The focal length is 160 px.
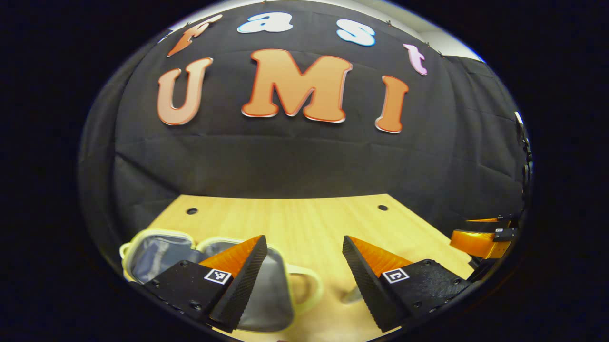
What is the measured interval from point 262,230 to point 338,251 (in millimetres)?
266

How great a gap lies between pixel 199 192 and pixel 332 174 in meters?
0.651

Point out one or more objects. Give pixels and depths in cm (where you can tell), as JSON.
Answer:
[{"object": "small suitcase", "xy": [154, 251]}, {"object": "wooden table", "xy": [295, 223], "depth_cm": 53.8}]

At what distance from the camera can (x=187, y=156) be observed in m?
0.520

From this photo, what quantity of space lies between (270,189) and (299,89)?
47.9cm

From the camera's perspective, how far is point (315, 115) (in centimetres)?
50.9

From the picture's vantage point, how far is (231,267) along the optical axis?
0.078m

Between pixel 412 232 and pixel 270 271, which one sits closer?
pixel 270 271

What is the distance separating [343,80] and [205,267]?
0.607m

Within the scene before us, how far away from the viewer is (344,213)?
61.1cm

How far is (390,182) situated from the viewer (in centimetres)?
73.7

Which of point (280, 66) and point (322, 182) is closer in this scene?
point (280, 66)

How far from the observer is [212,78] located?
1.255ft

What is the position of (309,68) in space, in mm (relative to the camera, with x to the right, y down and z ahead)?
(21, -411, 405)

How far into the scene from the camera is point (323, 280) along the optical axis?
293 mm

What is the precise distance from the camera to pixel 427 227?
0.457m

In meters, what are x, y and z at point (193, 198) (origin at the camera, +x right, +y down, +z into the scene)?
(-0.549, 0.142, 0.606)
